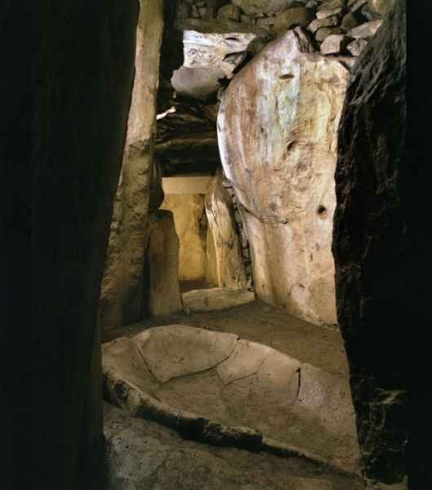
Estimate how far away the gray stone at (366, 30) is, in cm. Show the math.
Edges: (349, 35), (381, 20)
Physical size ≈ 29.5 cm
Size in pixels = sqrt((381 - 349)^2 + (35 - 20)^2) = 35 px
Focal length ≈ 400 px
Distance = focal length * physical size / size in pixels = 400 * 29.5 / 35 = 337.1 cm
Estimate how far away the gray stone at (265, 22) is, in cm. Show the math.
Edges: (256, 22), (274, 21)
Physical size ≈ 17.7 cm
Size in pixels = sqrt((274 - 256)^2 + (22 - 21)^2) = 18 px
Distance = focal length * physical size / size in pixels = 400 * 17.7 / 18 = 393.3 cm
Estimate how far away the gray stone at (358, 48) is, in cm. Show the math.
Edges: (364, 39), (351, 56)
Physical size ≈ 18.1 cm
Size in pixels = sqrt((364 - 351)^2 + (56 - 39)^2) = 21 px
Distance = focal length * physical size / size in pixels = 400 * 18.1 / 21 = 344.8 cm
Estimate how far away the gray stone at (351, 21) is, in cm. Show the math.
Edges: (341, 27), (358, 18)
Physical size ≈ 17.5 cm
Size in pixels = sqrt((358 - 341)^2 + (27 - 18)^2) = 19 px
Distance = focal length * physical size / size in pixels = 400 * 17.5 / 19 = 368.4 cm
